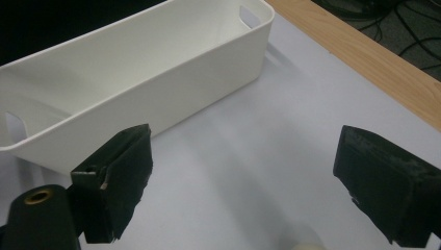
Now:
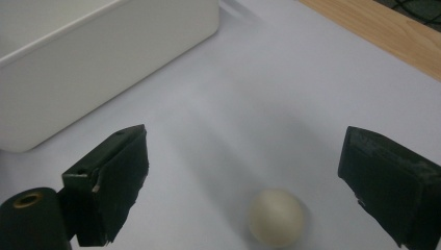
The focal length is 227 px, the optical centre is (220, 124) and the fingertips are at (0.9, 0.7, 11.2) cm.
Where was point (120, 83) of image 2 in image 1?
[170, 121]
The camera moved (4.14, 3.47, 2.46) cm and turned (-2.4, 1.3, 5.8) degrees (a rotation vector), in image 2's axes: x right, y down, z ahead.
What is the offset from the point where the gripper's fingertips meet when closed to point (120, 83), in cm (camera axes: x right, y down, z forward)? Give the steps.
Same point in image 1: (170, 121)
Lens distortion: small
Corrected for the turn = (170, 121) rotated by (2.4, -1.3, -5.8) degrees = (164, 117)
Shift in x = 164 - 120 = 44 px
Pixels from centre = 164 - 220 = -56 px
Depth = (focal length × move right - pixels from centre × move ahead) / shift = (227 × 4.14 - (-56) × 2.46) / 44 = (939.78 - (-137.76)) / 44 = 1077.54 / 44 = 24.5 cm
Right of the camera = (x - centre x) × depth / focal length = (120 - 220) × 24.5 / 227 = -10.8 cm
Down from the camera = (y - centre y) × depth / focal length = (83 - 124) × 24.5 / 227 = -4.4 cm
Offset = (right, down, depth) - fingertips = (-10.8, -4.4, 24.5) - (0.9, 0.7, 11.2) = (-11.7, -5.1, 13.3) cm
Between the fingers? no
